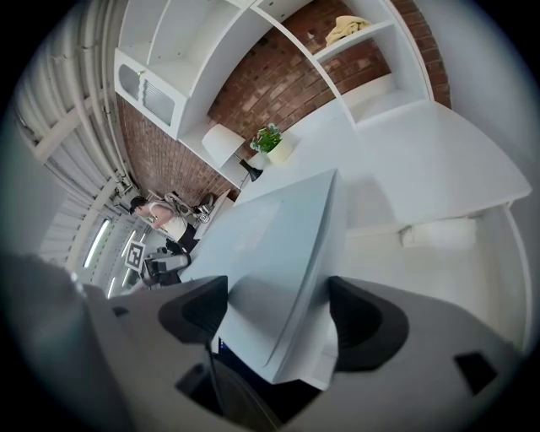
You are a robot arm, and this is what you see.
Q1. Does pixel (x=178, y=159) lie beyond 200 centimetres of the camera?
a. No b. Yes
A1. a.

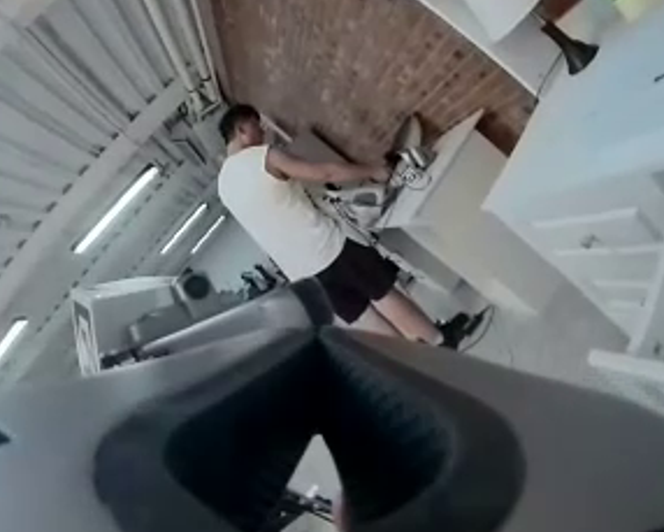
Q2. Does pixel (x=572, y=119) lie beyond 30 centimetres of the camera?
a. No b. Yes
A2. b.

